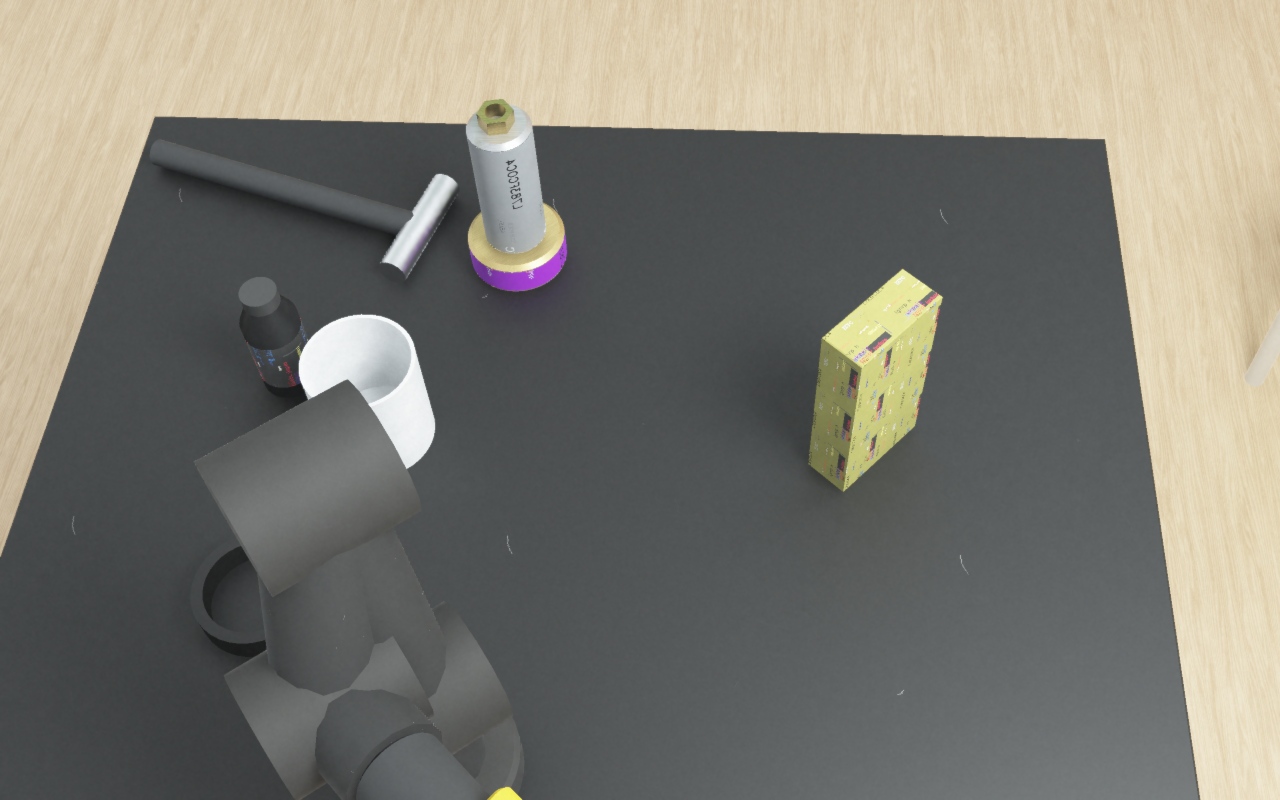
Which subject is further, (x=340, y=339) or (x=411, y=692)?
(x=340, y=339)

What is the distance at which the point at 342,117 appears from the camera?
2608 millimetres

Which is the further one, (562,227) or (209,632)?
(562,227)

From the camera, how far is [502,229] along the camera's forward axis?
4.086 feet

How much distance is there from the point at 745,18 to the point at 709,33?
0.252 feet

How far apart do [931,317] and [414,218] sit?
0.49 metres

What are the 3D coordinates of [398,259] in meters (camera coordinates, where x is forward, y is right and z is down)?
(1.290, -0.211, -0.123)

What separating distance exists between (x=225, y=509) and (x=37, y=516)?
49.5cm

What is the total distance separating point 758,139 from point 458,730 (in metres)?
0.69

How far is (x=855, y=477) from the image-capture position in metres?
1.17

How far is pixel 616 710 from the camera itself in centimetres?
107.6

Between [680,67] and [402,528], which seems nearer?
[402,528]

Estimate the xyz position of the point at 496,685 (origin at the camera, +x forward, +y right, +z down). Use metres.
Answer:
(0.921, -0.090, 0.178)

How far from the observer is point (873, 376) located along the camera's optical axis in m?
1.06

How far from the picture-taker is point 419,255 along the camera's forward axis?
1311 millimetres

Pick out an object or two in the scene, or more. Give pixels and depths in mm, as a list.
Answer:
- bottle (273, 336): 1176 mm
- hammer (325, 201): 1335 mm

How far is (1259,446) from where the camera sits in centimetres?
215.9

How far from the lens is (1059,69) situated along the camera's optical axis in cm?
260.7
